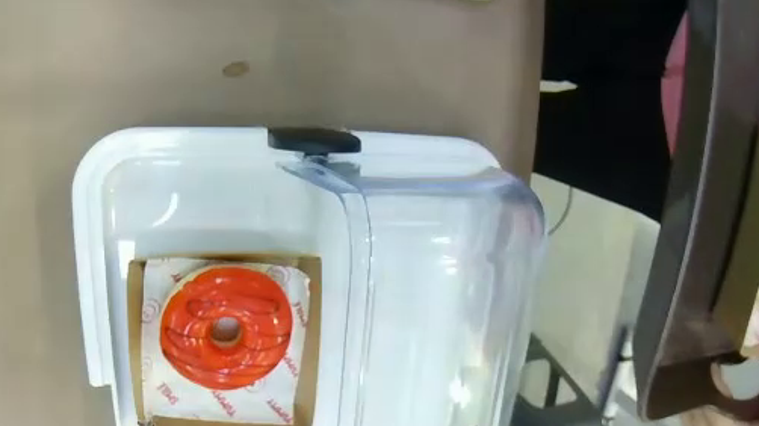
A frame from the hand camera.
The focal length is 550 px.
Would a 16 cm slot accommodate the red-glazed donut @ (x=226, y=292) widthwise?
Yes
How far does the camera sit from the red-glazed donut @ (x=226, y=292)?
Roughly 35.7 cm.
